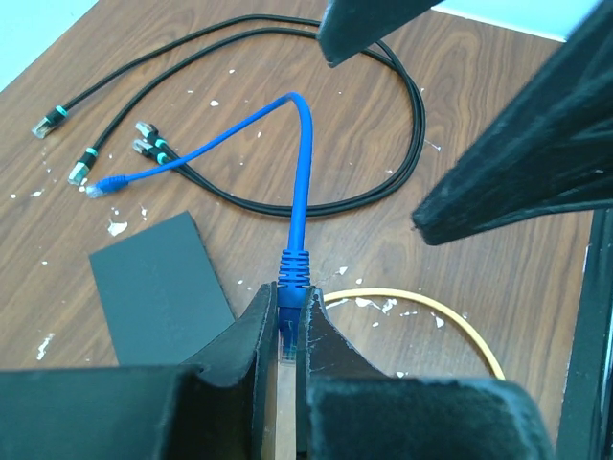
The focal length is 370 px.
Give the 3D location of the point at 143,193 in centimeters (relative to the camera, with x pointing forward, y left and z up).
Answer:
(40.1, 18.3, 4.3)

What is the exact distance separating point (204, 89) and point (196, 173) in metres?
0.134

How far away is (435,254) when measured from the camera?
36.1 cm

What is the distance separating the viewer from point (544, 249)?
360mm

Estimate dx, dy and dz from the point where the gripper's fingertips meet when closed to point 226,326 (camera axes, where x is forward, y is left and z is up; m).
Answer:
(0.165, 0.064, -0.054)

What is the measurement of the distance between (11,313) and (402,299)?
14.48 inches

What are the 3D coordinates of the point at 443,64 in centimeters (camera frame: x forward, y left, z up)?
(47.0, -16.7, 21.3)

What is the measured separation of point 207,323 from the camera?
0.314m

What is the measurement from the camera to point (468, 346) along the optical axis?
1.060ft

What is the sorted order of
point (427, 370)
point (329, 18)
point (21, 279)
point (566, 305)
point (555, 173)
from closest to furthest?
point (555, 173)
point (329, 18)
point (427, 370)
point (566, 305)
point (21, 279)

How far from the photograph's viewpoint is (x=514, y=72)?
1.511ft

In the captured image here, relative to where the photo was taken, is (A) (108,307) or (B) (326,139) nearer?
(A) (108,307)

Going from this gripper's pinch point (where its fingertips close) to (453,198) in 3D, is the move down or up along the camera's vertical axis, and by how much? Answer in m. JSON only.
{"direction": "up", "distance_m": 0.032}

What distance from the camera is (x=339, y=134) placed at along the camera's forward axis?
1.397 ft

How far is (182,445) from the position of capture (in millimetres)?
44

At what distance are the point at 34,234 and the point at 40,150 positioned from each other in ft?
0.367

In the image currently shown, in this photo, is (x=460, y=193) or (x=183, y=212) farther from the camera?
(x=183, y=212)

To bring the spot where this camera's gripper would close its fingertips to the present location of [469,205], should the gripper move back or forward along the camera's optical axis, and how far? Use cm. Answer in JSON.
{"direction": "back", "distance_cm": 6.6}

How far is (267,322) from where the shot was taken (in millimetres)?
108

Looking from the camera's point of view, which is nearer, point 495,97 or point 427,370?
point 427,370

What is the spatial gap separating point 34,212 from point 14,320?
11.7 cm

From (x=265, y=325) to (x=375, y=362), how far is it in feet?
0.124

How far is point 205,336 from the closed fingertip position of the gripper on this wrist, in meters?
0.190

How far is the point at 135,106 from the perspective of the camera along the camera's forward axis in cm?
45.6

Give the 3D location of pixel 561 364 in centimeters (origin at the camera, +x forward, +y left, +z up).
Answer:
(31.5, -21.2, -11.2)

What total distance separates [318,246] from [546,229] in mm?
228

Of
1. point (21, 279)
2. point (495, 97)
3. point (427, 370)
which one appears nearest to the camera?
point (427, 370)
